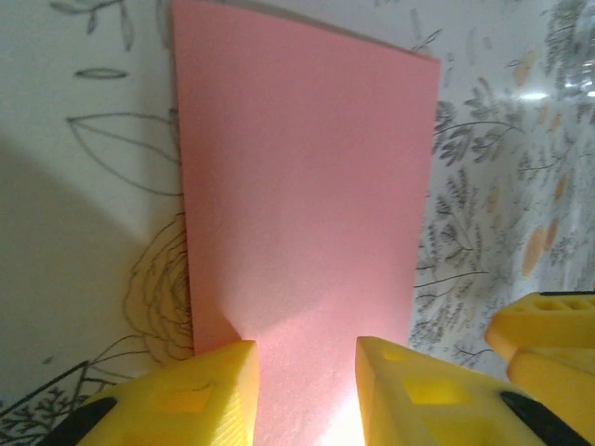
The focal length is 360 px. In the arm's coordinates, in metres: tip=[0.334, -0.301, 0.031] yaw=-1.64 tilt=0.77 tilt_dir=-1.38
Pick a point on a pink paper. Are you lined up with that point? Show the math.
Pink paper: pixel (307, 121)
Spot straight below the gripper: (276, 336)
Error right in the image ≈ 0.011 m
Error up in the image ≈ 0.059 m
Image right, in the arm's axes = (cos(yaw), sin(yaw)) = (cos(-1.64), sin(-1.64)) = (-0.069, -0.998)
Image up, in the arm's axes = (-sin(yaw), cos(yaw)) = (0.998, -0.069)
Move = error right × image right + error up × image up = 0.011 × (-0.069, -0.998) + 0.059 × (0.998, -0.069) = (0.058, -0.015) m
Goal = tip + move = (0.334, -0.301) + (0.058, -0.015) = (0.392, -0.316) m
Distance to move = √(0.058² + (-0.015)²) = 0.060 m
Lined up (within 0.02 m)? 0.060 ≥ 0.02, so no
